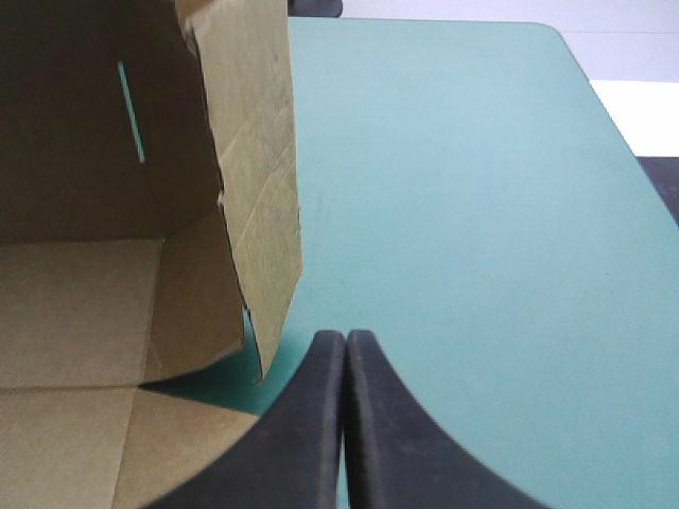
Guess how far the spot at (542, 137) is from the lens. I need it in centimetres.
53.5 centimetres.
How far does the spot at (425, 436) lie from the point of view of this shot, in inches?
That's 3.0 inches.
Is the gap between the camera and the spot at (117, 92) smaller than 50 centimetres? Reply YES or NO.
YES
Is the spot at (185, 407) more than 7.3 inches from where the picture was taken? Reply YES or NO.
YES
